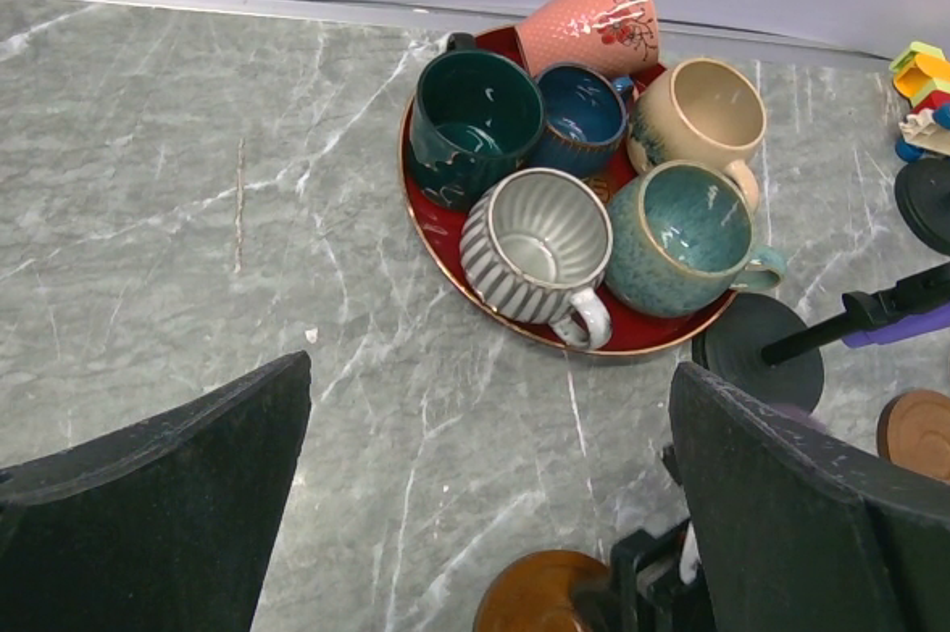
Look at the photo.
Operator: How far is the teal cup at (686, 245) in front of your fingers, counting only the direction they point?
(A) 13.1 cm (B) 26.7 cm (C) 6.5 cm
Robot: (B)
Operator: how far is the pink cup at (600, 26) in front of gripper along the direction its pointing
(A) 26.4 cm (B) 17.9 cm (C) 57.5 cm (D) 39.0 cm
Robot: (D)
Operator: how far away is the red plate at (639, 334) from the camera in this shot
(A) 208.8 cm (B) 47.7 cm (C) 22.8 cm (D) 99.8 cm
Robot: (B)
Operator: Do we move right or left to line up with the pink cup at (600, 26)?
(A) left (B) right
Robot: (B)
Operator: need to line the fingers up with the red plate at (639, 334), which way, left or right?
(A) right (B) left
Robot: (A)
Operator: Please report the left/right offset of the teal cup at (686, 245) from the gripper.
(A) left: 13.7 cm (B) right: 13.7 cm
Robot: (B)
